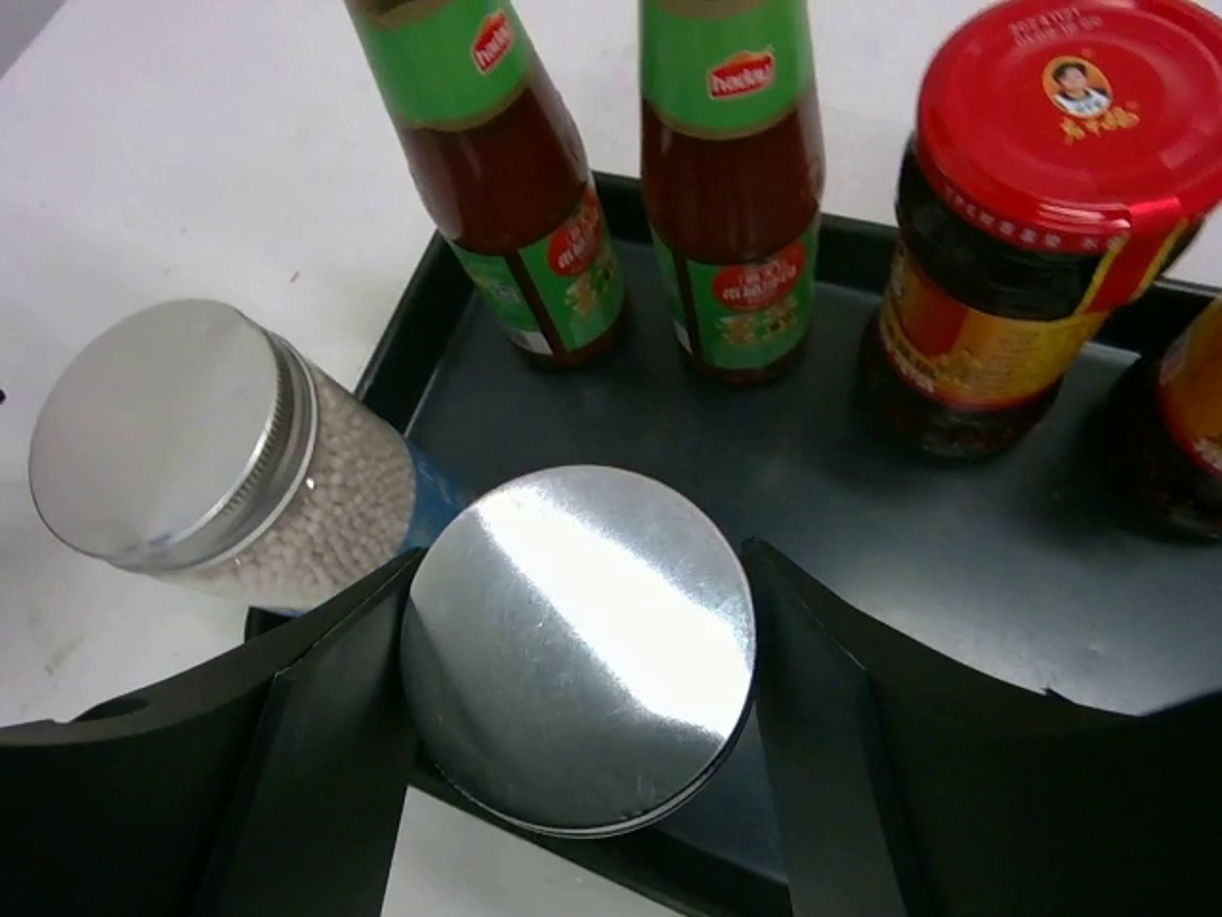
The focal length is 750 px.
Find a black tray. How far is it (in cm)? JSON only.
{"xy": [1003, 562], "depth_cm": 25.0}
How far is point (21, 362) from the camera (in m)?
0.368
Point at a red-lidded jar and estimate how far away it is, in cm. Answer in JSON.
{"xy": [1062, 170], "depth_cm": 14.7}
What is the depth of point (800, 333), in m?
0.270
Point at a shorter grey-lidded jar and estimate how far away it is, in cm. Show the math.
Location: (201, 459)
Edges: (153, 573), (318, 370)
Span in pixels = √((318 - 153)² + (573 - 370)²) = 262 px
True span ≈ 5.2 cm
Depth = focal length · true span / span in pixels = 750 · 5.2 / 262 = 14.9 cm
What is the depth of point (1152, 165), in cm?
14.4
